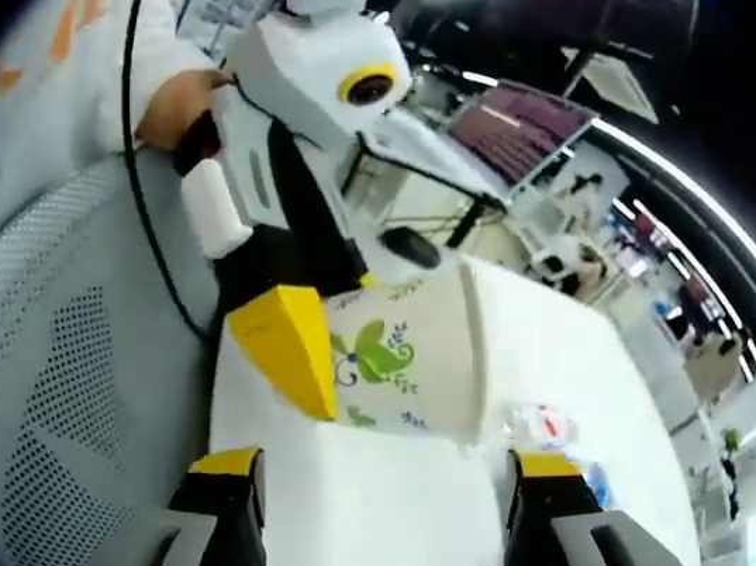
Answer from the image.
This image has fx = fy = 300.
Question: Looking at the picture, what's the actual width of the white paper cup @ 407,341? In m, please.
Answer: 0.050

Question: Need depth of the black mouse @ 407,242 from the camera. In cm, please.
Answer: 44.7

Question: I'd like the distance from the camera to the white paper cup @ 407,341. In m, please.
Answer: 0.099

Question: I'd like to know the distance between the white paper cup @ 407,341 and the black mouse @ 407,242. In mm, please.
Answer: 370

